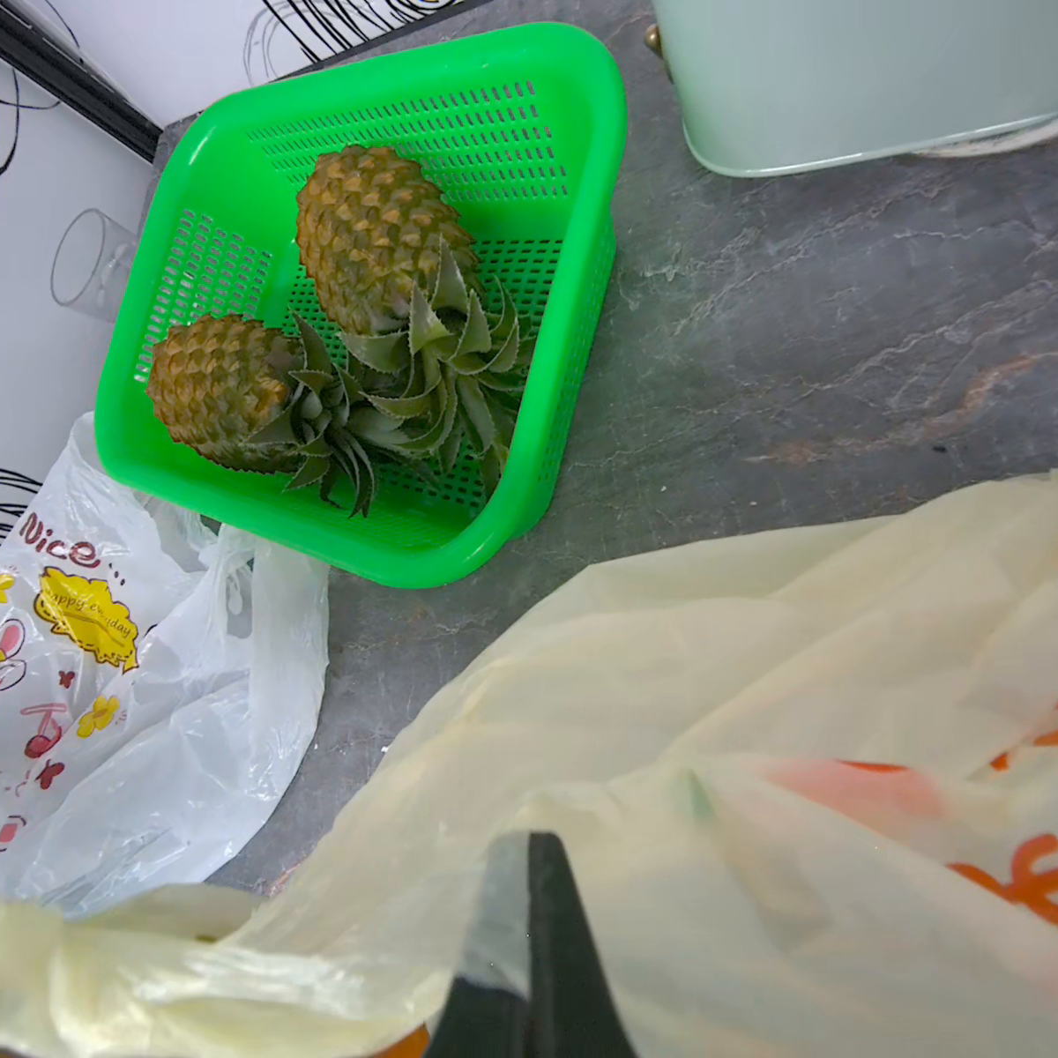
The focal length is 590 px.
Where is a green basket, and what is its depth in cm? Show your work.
Location: (499, 108)
Endpoints: (297, 549), (429, 46)
Size in the image = √((429 − 297)² + (549 − 46)²) = 520 px
Real size ≈ 26.6 cm
Depth = focal length × real size ÷ size in the image = 590 × 26.6 ÷ 520 = 30.2 cm
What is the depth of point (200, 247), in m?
0.464
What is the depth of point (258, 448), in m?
0.376
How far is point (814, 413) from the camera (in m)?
0.291
